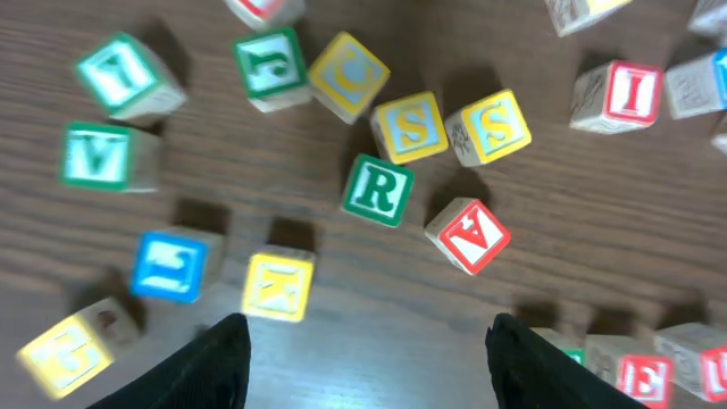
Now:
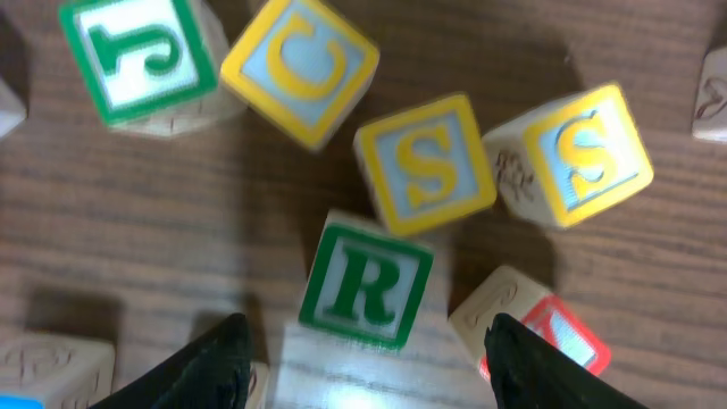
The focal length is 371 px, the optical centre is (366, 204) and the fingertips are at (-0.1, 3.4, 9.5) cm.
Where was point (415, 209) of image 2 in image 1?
[405, 149]
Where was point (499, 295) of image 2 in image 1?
[451, 209]
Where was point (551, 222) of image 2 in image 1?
[478, 162]
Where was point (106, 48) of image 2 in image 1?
[254, 62]
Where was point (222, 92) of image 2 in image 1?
[309, 86]
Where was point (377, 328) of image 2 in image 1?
[384, 212]
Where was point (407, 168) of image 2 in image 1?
[401, 127]
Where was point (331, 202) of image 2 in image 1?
[358, 151]
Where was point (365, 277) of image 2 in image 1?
[378, 183]
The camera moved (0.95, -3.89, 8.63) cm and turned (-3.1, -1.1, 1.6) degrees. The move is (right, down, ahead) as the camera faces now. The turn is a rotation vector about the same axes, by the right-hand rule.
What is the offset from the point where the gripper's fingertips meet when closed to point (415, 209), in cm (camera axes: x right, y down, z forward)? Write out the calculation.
Same point in image 1: (405, 149)
Lens distortion: small
With the camera's turn undone = (405, 149) rotated by (3.1, 1.1, -1.6) degrees = (411, 127)
Disparity in y = 127 - 209 = -82 px
Pixels from centre = 127 - 204 = -77 px
Depth = (focal length * move down - pixels from centre * move ahead) / disparity = (371 * (-3.89) - (-77) * 8.63) / (-82) = (-1443.19 - (-664.51)) / (-82) = -778.68 / (-82) = 9.5 cm
Right of the camera = (x - centre x) * depth / focal length = (415 - 366) * 9.5 / 371 = 1.3 cm
Down from the camera = (y - centre y) * depth / focal length = (209 - 204) * 9.5 / 371 = 0.1 cm
From the fingertips = (right, down, depth) - fingertips = (1.3, 0.1, 9.5) - (-0.1, 3.4, 9.5) = (1.4, -3.3, 0.0) cm
Would the fingertips close on that exact spot? no
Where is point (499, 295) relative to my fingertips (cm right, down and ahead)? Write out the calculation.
Same point in image 1: (451, 209)
Lens distortion: small
With the camera's turn undone = (451, 209) rotated by (3.1, 1.1, -1.6) degrees = (458, 186)
Disparity in y = 186 - 295 = -109 px
Pixels from centre = 186 - 204 = -18 px
Depth = (focal length * move down - pixels from centre * move ahead) / disparity = (371 * (-3.89) - (-18) * 8.63) / (-109) = (-1443.19 - (-155.34)) / (-109) = -1287.85 / (-109) = 11.8 cm
Right of the camera = (x - centre x) * depth / focal length = (499 - 366) * 11.8 / 371 = 4.2 cm
Down from the camera = (y - centre y) * depth / focal length = (295 - 204) * 11.8 / 371 = 2.9 cm
From the fingertips = (right, down, depth) - fingertips = (4.2, 2.9, 11.8) - (-0.1, 3.4, 9.5) = (4.3, -0.5, 2.3) cm
Would the fingertips close on that exact spot? no
